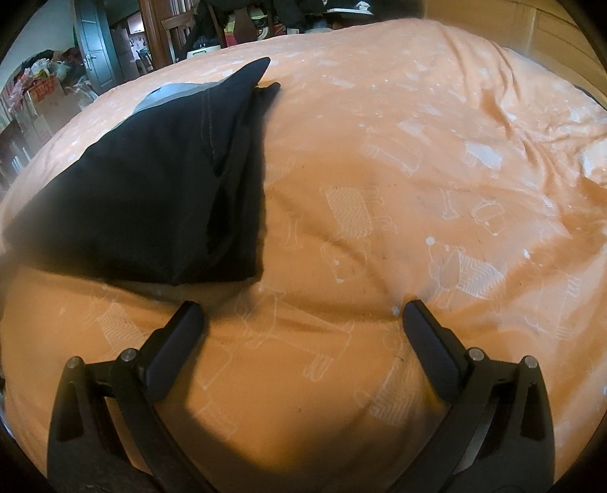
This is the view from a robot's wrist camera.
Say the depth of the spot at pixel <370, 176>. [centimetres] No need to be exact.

13

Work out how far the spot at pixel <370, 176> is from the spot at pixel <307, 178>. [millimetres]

38

